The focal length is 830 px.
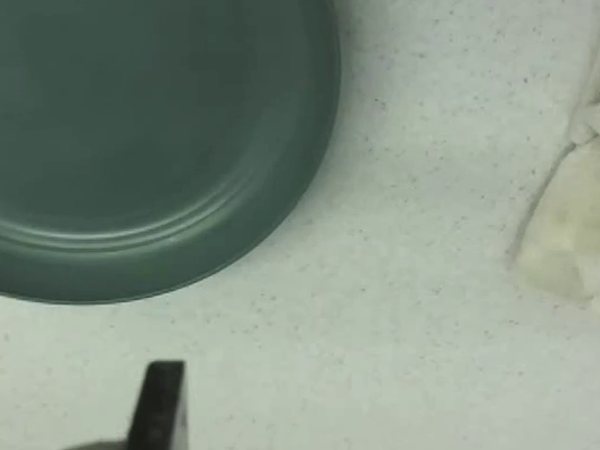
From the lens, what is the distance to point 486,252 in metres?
0.47

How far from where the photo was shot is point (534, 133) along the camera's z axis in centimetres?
42.9

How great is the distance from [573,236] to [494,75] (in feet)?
0.31

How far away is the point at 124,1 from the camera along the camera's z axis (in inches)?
14.62

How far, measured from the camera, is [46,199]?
1.396ft

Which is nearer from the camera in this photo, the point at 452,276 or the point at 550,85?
the point at 550,85

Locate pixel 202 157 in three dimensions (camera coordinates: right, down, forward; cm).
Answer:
(-4.9, -3.4, 41.8)

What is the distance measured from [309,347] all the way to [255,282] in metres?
0.06

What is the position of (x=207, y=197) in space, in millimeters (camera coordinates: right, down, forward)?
(-48, -14, 427)

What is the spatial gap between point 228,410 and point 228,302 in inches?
3.74

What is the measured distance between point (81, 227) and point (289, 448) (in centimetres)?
22.9

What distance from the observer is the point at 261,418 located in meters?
0.55

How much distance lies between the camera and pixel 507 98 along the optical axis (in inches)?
16.37

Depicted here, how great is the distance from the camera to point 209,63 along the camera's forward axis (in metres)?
0.39

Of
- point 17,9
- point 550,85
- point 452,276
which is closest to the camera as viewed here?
point 17,9

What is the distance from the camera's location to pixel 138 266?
0.44 metres

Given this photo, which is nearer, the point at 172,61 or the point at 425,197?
the point at 172,61

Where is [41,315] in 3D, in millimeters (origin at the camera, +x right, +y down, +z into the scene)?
(-153, 53, 481)

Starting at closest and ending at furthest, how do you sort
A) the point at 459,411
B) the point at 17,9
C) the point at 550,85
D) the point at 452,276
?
the point at 17,9, the point at 550,85, the point at 452,276, the point at 459,411

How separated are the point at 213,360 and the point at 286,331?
0.05m

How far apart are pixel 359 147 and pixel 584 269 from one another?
0.442ft

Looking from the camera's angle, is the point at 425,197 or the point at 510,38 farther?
the point at 425,197

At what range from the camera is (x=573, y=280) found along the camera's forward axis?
1.486 feet
